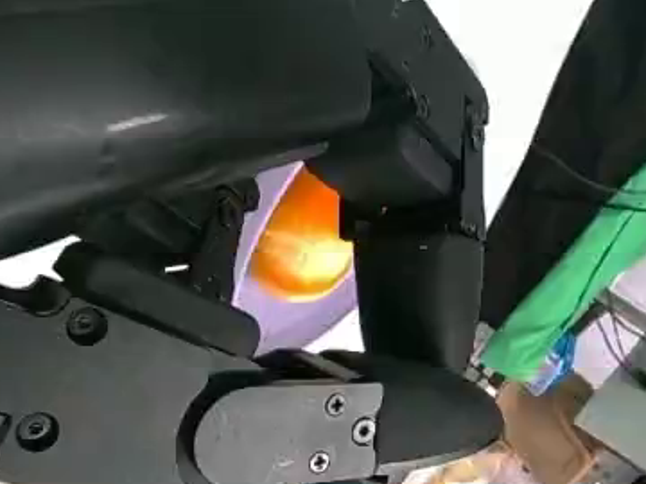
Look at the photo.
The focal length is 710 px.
Tell me the depth offset from the spot at pixel (490, 95) to the spot at pixel (494, 370).
around 0.484 m
Please report the distance between the lens and the bun near (298, 248).
around 0.350 m
Please determine how far apart the bun near (298, 248) and the spot at pixel (490, 95) are.
around 0.240 m
Checking: how far is the spot at pixel (614, 129) from my camera right now?
around 0.790 m
I want the one farther from the camera, the spot at pixel (537, 346) or the spot at pixel (542, 147).
the spot at pixel (537, 346)
When you look at this picture and think about how far things are from the camera, which would you say is nearer, the spot at pixel (614, 257) or the spot at pixel (634, 160)?
the spot at pixel (634, 160)
